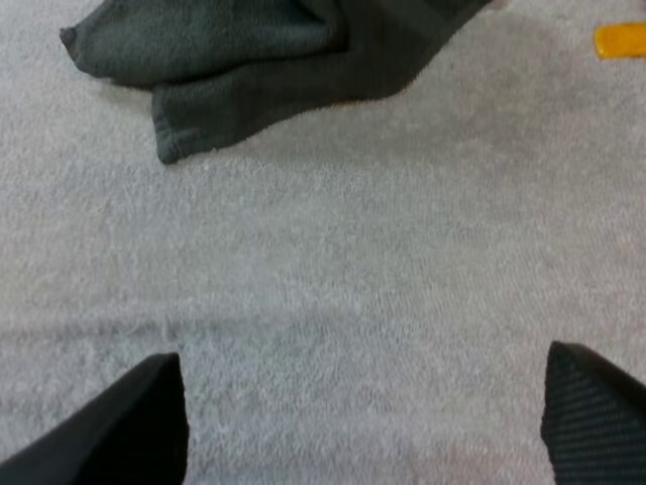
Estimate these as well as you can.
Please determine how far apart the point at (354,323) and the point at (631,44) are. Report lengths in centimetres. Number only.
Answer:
23.5
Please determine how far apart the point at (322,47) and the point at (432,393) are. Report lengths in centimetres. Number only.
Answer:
20.7
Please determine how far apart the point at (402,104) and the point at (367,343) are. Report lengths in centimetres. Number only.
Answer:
15.7
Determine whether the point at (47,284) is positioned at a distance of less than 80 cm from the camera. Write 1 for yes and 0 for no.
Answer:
1
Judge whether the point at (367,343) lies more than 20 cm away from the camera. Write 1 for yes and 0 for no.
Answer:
1
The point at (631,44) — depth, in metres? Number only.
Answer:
0.362
